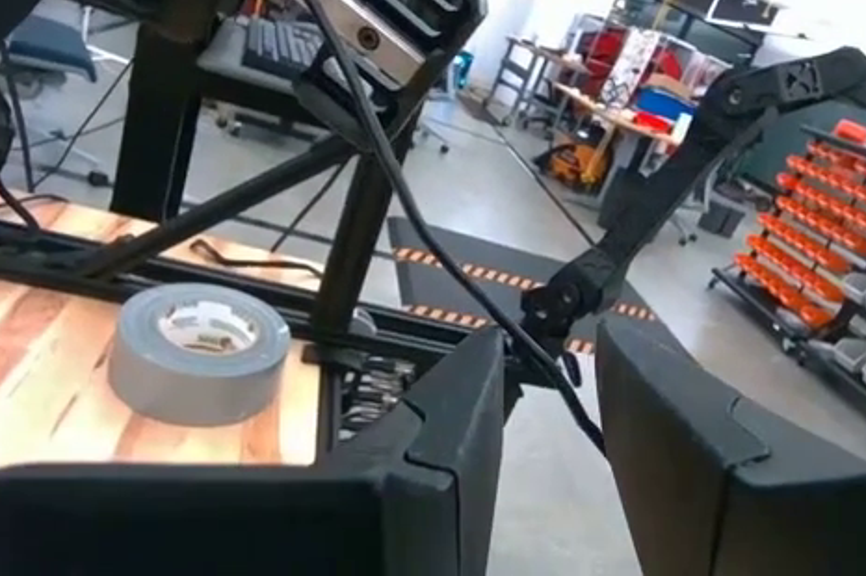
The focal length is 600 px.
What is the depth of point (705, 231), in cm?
521.2
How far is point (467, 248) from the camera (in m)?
3.041
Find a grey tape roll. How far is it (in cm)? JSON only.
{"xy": [201, 342], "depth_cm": 50.8}
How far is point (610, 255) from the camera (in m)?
0.672
